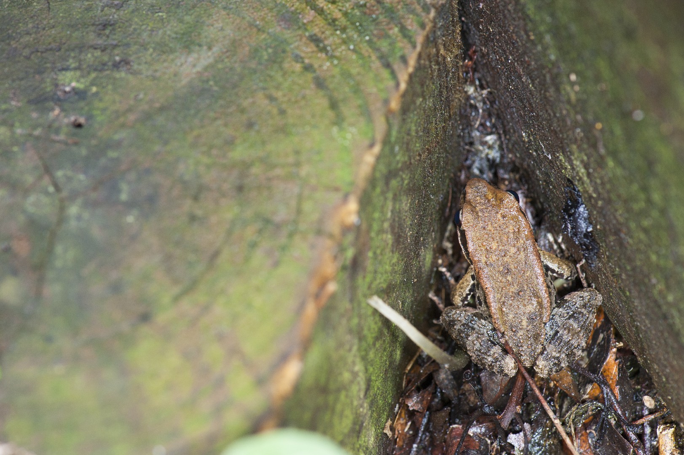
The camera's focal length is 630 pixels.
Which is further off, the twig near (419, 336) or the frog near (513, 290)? I'd go with the frog.
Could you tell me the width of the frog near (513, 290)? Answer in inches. Just about 1.6in.
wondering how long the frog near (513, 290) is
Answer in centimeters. around 5.9cm
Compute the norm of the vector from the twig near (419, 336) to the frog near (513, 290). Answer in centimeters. Roughly 4.1cm in a straight line.
